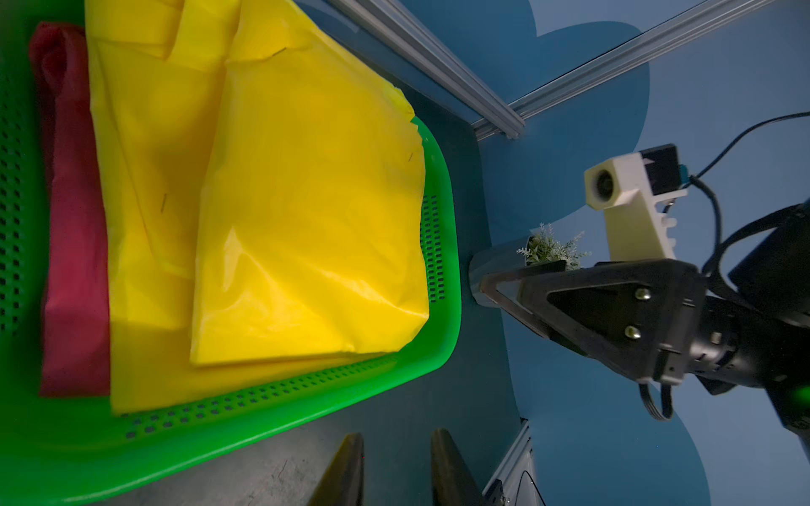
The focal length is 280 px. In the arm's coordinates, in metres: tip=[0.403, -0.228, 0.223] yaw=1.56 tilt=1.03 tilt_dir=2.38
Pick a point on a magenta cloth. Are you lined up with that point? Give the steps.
Magenta cloth: at (77, 292)
Where the gripper would land if lowered vertically: (238, 374)
Gap right in the image ≈ -0.081 m
Gap up in the image ≈ 0.047 m
Image right, in the arm's axes = (cos(yaw), sin(yaw)) = (cos(1.56), sin(1.56)) = (0.011, 1.000)
Image up, in the arm's axes = (-sin(yaw), cos(yaw)) = (-1.000, 0.011)
Move = gap right × image right + gap up × image up = -0.081 × (0.011, 1.000) + 0.047 × (-1.000, 0.011) = (-0.048, -0.080) m
New position = tip + move = (0.403, -0.228) + (-0.048, -0.080) = (0.355, -0.308) m
Length of the move = √((-0.048)² + (-0.080)²) = 0.093 m
Lined up (within 0.02 m)? 0.093 ≥ 0.02, so no
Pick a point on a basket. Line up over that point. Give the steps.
Basket: at (77, 456)
Where the gripper would land if lowered vertically: (238, 374)
Gap right in the image ≈ -0.070 m
Gap up in the image ≈ -0.024 m
Image right, in the arm's axes = (cos(yaw), sin(yaw)) = (cos(1.56), sin(1.56)) = (0.011, 1.000)
Image up, in the arm's axes = (-sin(yaw), cos(yaw)) = (-1.000, 0.011)
Move = gap right × image right + gap up × image up = -0.070 × (0.011, 1.000) + (-0.024) × (-1.000, 0.011) = (0.023, -0.070) m
New position = tip + move = (0.403, -0.228) + (0.023, -0.070) = (0.426, -0.298) m
Length of the move = √(0.023² + (-0.070)²) = 0.074 m
Lined up to begin with (within 0.02 m)? 0.074 ≥ 0.02, so no
